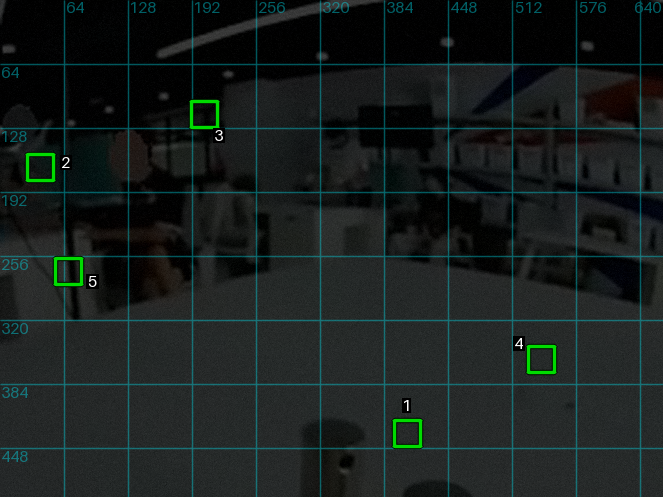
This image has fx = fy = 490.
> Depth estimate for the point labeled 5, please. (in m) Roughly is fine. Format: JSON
{"answer_m": 1.6}
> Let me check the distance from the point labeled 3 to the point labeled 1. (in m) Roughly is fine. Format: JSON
{"answer_m": 6.2}
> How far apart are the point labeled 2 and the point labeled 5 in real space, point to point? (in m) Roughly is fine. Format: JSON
{"answer_m": 0.4}
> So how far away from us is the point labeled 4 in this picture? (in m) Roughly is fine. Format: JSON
{"answer_m": 0.4}
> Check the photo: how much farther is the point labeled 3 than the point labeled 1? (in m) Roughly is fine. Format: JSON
{"answer_m": 5.7}
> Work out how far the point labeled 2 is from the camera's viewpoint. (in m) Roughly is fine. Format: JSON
{"answer_m": 1.6}
